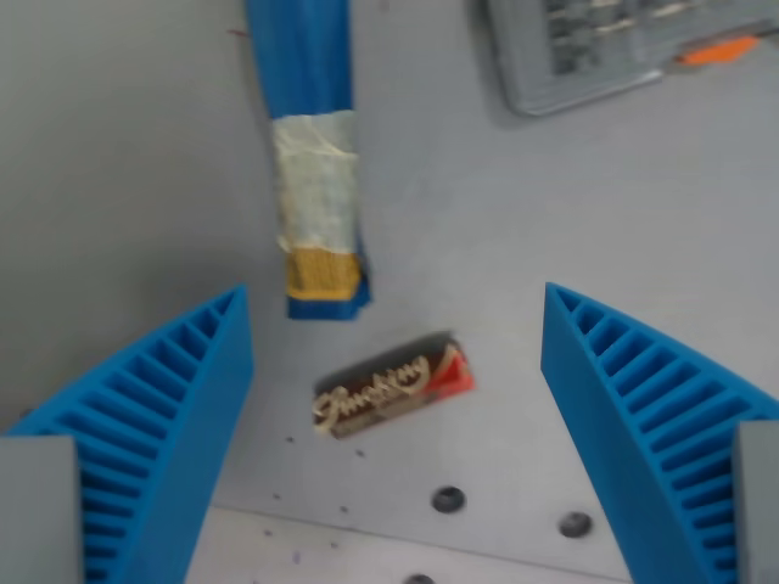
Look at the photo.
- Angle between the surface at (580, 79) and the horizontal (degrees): 10
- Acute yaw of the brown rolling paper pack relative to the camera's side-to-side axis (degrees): 23
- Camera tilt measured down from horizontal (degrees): 66
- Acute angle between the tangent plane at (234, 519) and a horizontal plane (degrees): 0
